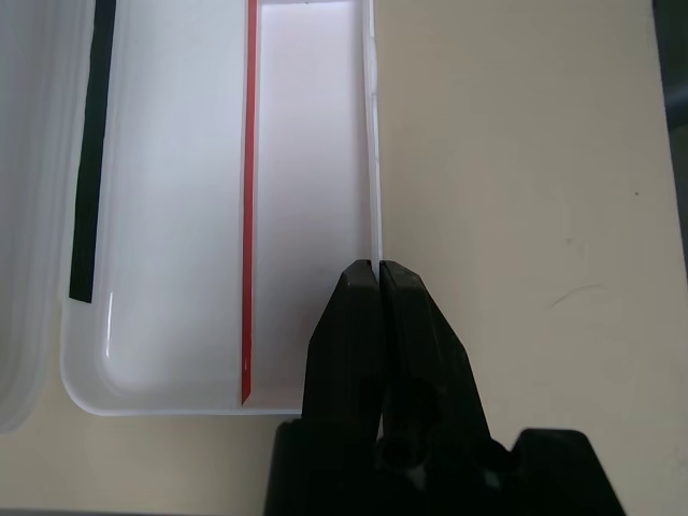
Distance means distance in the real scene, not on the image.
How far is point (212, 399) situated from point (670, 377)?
12.2cm

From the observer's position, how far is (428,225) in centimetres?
12.7

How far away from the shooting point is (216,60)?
0.470 feet

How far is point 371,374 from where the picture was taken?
2.97 inches

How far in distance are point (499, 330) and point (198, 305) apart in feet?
0.280

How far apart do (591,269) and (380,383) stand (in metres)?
0.078

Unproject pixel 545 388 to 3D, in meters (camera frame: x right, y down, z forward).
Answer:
(0.054, 0.035, 0.114)

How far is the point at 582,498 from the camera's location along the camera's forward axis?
57mm

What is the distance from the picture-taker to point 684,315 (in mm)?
112

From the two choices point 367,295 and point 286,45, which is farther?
point 286,45

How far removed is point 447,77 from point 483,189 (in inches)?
1.54

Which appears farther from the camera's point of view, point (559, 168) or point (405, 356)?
point (559, 168)

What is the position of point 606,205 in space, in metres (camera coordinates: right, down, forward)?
(0.075, -0.015, 0.121)

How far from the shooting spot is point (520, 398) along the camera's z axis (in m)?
0.114

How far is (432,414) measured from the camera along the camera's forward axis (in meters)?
0.070

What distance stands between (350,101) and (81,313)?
0.103 metres

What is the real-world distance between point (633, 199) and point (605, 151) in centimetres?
1.6

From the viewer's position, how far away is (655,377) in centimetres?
11.0

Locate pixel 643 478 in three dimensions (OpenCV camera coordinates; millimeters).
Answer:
(76, 55, 106)

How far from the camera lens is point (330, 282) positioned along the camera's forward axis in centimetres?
12.1

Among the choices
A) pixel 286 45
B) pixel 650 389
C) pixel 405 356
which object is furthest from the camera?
pixel 286 45

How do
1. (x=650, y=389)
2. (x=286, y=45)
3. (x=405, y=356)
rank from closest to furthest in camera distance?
(x=405, y=356) < (x=650, y=389) < (x=286, y=45)
